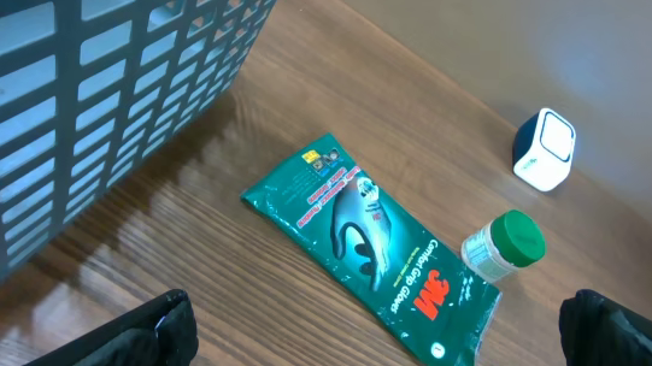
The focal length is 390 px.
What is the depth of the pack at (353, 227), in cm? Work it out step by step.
Physical size: about 28.9 cm
Endpoints: (282, 163), (480, 342)
Size in pixels = sqrt((480 - 282)^2 + (342 - 163)^2) = 267 px
Depth = focal length * physical size / size in pixels = 390 * 28.9 / 267 = 42.2 cm
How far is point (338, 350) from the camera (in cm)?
35.2
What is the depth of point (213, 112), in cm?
42.8
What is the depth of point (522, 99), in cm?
76.0
